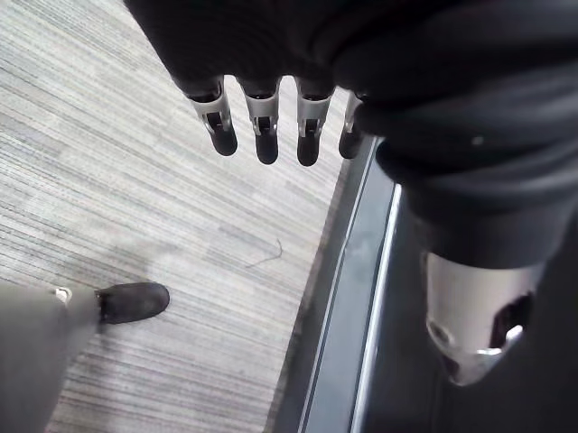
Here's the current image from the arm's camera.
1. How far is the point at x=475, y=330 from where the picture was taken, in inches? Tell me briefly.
In camera coordinates, the point at x=475, y=330 has a depth of 3.0 inches.
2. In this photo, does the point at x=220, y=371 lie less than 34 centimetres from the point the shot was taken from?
No.
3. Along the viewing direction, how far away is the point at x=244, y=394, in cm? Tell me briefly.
From the lens, the point at x=244, y=394 is about 44.7 centimetres away.
